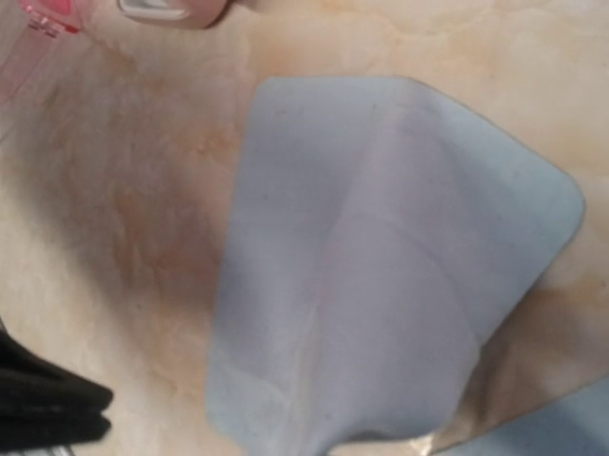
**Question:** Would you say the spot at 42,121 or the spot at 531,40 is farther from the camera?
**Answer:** The spot at 42,121.

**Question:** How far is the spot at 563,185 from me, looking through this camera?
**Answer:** 0.125 m.

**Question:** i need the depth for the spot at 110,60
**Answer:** 0.247 m.

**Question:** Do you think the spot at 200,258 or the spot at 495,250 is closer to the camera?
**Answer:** The spot at 495,250.

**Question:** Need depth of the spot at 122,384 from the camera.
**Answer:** 0.213 m.

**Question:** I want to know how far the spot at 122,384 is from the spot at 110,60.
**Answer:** 0.169 m.

